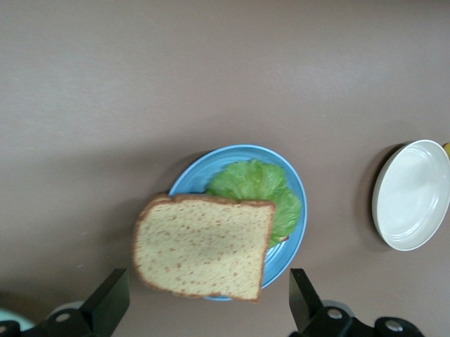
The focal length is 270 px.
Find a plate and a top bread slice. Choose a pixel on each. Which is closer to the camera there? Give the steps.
Plate: pixel (411, 191), depth ≈ 48.9 cm
Top bread slice: pixel (200, 245), depth ≈ 29.7 cm
Depths: 29.7 < 48.9
Closer to the camera: top bread slice
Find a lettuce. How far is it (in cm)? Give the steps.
Position in the image: (254, 179)
Edge pixels: (228, 165), (296, 224)
Span in pixels = √((296 − 228)² + (224 − 165)²) = 90 px
Actual span ≈ 11.6 cm
Distance from the camera = focal length × actual span ÷ span in pixels = 270 × 11.6 ÷ 90 = 34.8 cm
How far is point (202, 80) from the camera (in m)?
0.319
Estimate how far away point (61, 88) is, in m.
0.265
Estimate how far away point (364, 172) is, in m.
0.447
